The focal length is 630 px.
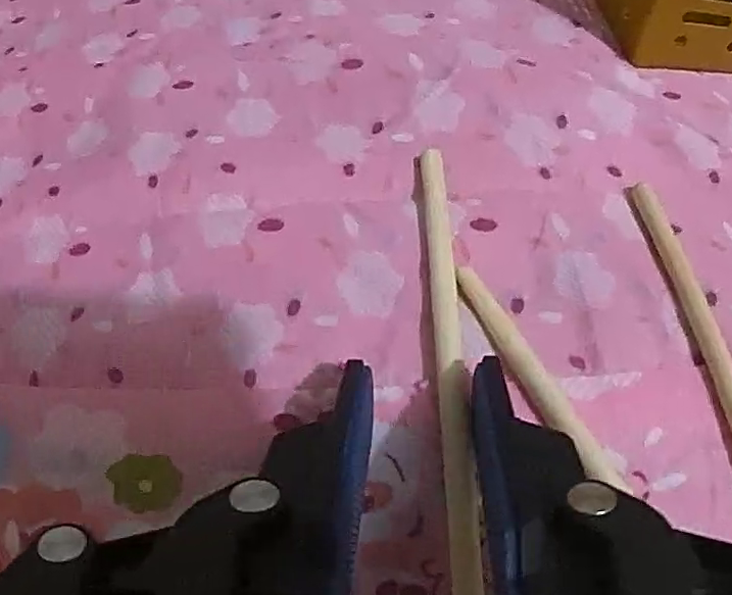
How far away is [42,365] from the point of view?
0.450ft

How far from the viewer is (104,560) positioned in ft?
0.222

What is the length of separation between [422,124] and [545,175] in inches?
1.50

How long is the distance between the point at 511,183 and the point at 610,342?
0.051m

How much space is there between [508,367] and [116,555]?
9.5cm

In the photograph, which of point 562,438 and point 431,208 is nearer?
point 562,438

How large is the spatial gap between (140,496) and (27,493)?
2.8 centimetres

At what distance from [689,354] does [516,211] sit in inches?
2.27

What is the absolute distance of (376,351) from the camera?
0.140 m

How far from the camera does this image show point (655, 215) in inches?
6.11

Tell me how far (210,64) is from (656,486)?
0.577ft

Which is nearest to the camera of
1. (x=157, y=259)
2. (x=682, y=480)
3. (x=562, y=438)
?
(x=562, y=438)

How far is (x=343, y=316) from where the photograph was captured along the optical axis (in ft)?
0.475

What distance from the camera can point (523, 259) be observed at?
152mm

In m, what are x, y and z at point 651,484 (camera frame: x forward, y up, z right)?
(0.122, -0.042, 0.060)

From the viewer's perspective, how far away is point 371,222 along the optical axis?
0.158 metres

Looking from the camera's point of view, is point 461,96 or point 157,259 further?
point 461,96

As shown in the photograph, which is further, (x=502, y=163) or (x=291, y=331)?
(x=502, y=163)

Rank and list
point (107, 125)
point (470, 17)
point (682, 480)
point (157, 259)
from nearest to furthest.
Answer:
point (682, 480) → point (157, 259) → point (107, 125) → point (470, 17)

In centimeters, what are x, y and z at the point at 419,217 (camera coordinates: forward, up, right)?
(15.8, 2.0, 1.3)

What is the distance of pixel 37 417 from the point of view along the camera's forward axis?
0.130 meters

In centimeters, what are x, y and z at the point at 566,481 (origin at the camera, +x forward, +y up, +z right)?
(8.3, -2.6, 2.7)

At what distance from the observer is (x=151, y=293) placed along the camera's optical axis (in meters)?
0.148
